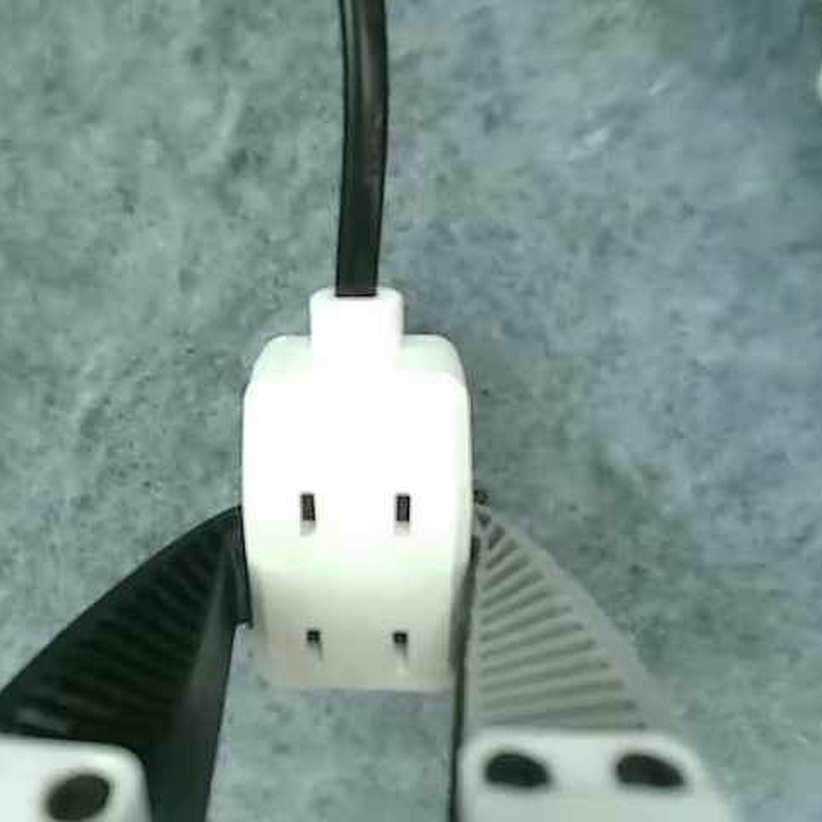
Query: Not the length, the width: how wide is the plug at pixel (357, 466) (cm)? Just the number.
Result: 3.1
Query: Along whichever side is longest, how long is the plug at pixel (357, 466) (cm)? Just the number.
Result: 5.6
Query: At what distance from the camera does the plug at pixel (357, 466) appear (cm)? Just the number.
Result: 10.2
